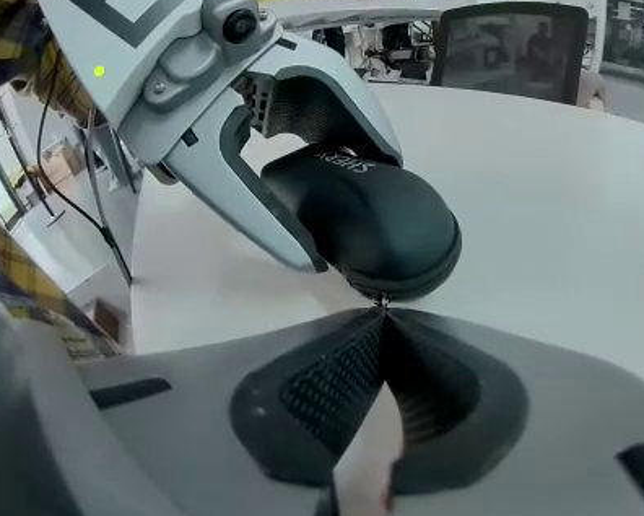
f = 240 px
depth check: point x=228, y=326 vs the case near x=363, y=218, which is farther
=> point x=228, y=326
